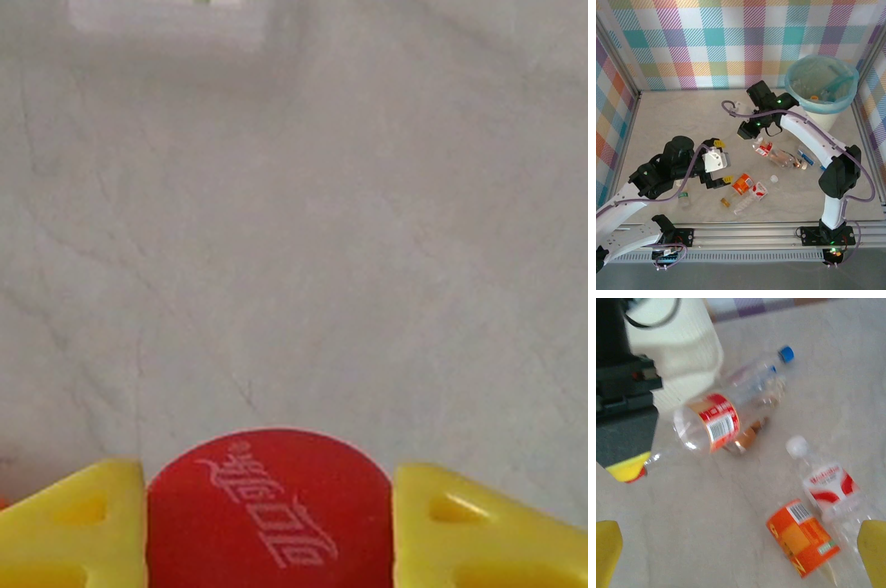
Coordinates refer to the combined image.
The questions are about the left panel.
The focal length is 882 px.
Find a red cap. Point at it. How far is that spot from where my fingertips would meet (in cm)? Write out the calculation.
Where the fingertips would meet: pixel (271, 520), depth: about 9.3 cm
Red cap: pixel (269, 567), depth: about 7.7 cm
Ahead = object depth - fingertip depth = 7.7 - 9.3 = -1.6 cm
Right of the fingertips: about 0.0 cm
Down from the fingertips: about -0.2 cm
Distance = sqrt(ahead^2 + right^2 + down^2) = sqrt((-1.6)^2 + 0.0^2 + (-0.2)^2) = 1.6 cm
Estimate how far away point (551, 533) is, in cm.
7.4
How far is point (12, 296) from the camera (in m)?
0.317
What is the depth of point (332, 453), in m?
0.089
